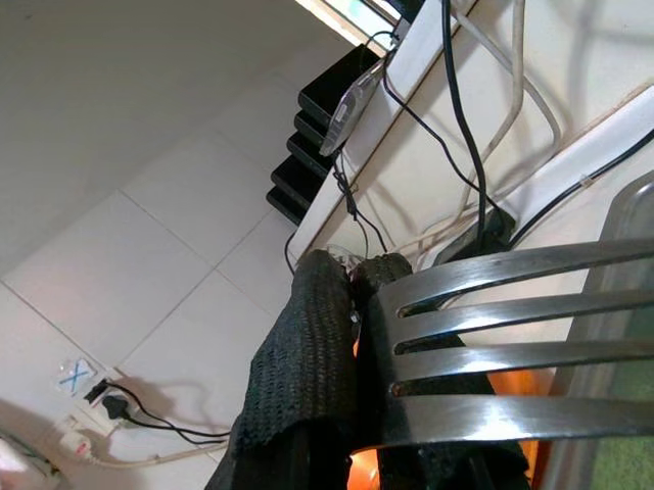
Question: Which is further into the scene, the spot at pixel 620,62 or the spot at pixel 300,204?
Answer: spot at pixel 300,204

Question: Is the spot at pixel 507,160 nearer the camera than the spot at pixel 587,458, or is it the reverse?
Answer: spot at pixel 587,458

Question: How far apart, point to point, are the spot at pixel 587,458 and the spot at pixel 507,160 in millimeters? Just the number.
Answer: 343

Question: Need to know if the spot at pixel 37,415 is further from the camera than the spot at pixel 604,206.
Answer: Yes.

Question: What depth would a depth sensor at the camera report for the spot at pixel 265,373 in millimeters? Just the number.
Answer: 62

